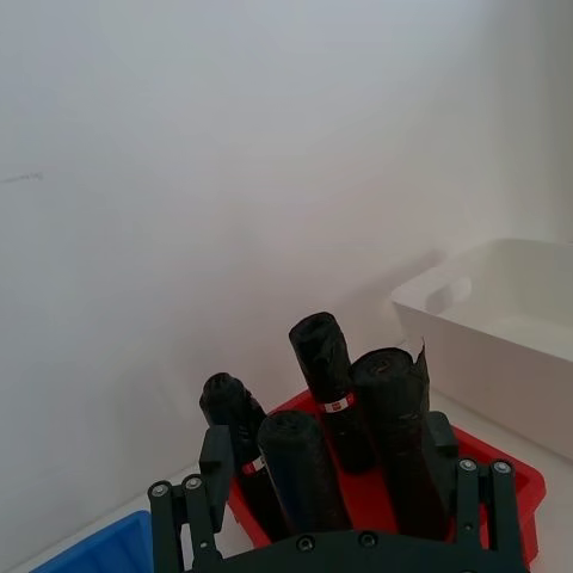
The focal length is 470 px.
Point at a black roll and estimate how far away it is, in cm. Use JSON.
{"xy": [318, 339], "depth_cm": 39.4}
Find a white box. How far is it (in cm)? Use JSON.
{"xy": [500, 313], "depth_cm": 61.9}
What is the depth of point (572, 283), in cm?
53.4
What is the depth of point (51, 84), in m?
0.416
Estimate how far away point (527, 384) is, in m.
0.391
